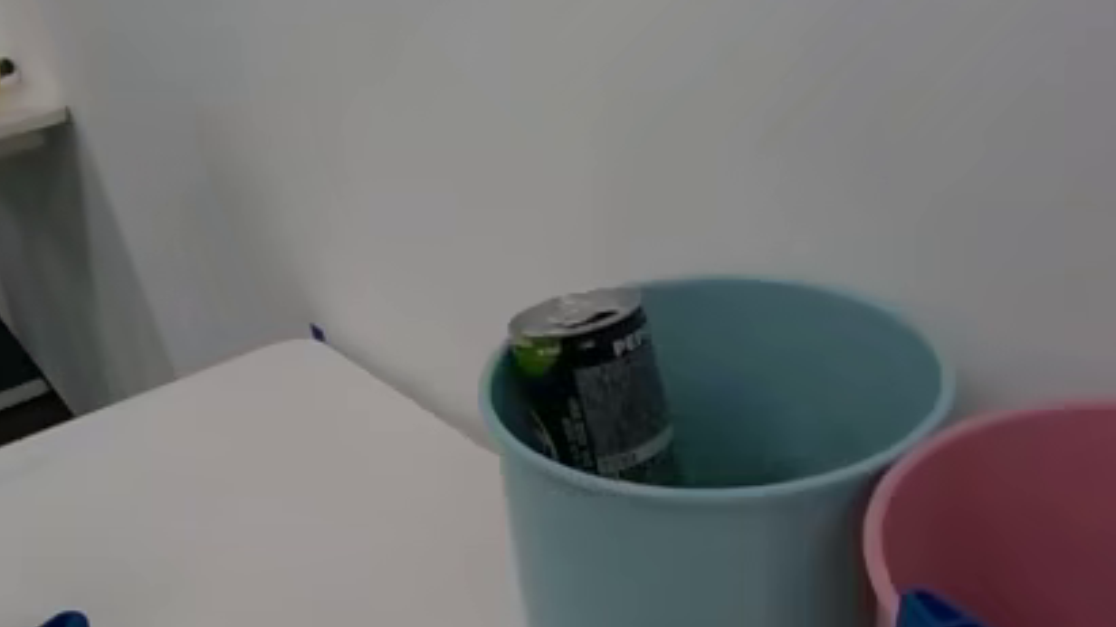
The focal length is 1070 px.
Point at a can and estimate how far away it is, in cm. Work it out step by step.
Position in the image: (587, 381)
Edges: (529, 412), (658, 379)
Size in pixels = sqrt((658 - 529)**2 + (412 - 379)**2) = 133 px
Real size ~ 5.0 cm
Depth = focal length * real size / size in pixels = 1070 * 5.0 / 133 = 40.2 cm
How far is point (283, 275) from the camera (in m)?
1.05
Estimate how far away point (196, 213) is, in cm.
121.1
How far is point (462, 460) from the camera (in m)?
0.77
